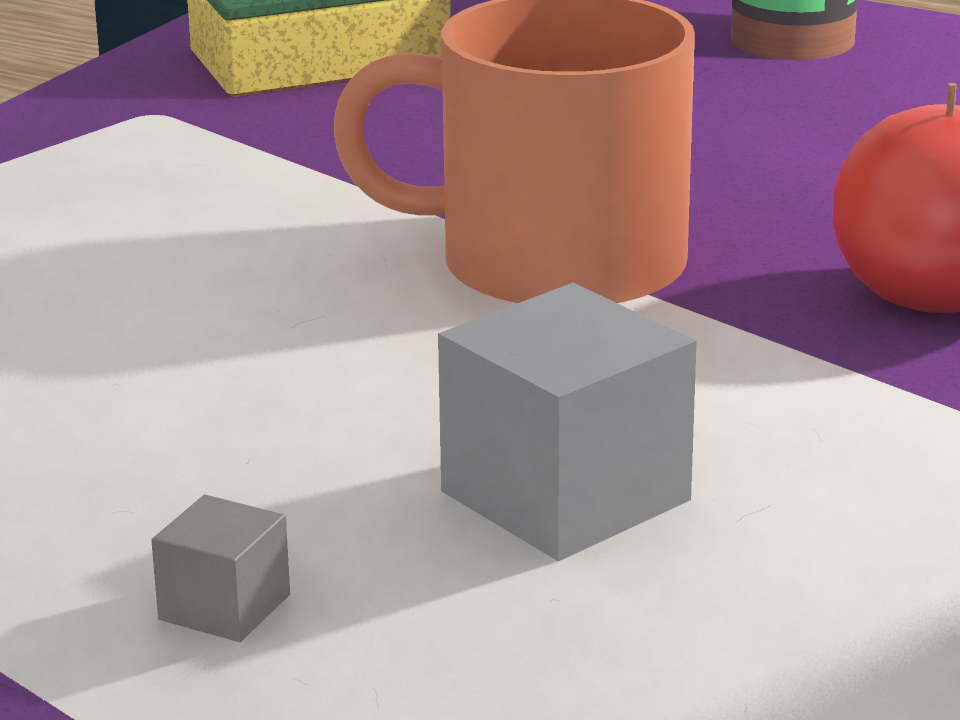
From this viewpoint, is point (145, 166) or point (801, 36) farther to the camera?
point (801, 36)

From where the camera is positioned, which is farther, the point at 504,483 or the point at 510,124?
the point at 510,124

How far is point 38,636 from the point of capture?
59.7cm

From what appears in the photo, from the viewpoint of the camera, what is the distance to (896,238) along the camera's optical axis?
72.7 cm

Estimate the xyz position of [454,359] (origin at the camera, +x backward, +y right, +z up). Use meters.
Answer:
(-0.635, -0.007, 0.000)

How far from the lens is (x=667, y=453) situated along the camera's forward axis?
0.640 meters

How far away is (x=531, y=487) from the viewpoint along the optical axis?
2.052ft

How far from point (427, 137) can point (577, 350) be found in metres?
0.289

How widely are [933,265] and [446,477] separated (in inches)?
6.92

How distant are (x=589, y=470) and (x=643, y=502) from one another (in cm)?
2.7

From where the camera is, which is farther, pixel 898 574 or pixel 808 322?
pixel 808 322

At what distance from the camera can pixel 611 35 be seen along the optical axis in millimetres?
802

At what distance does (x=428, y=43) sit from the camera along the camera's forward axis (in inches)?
37.83

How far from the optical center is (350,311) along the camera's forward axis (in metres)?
0.764

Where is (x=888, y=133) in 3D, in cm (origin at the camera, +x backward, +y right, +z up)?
(-73.9, 12.8, 7.1)

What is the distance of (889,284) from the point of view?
739mm

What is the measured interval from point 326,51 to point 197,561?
0.399m
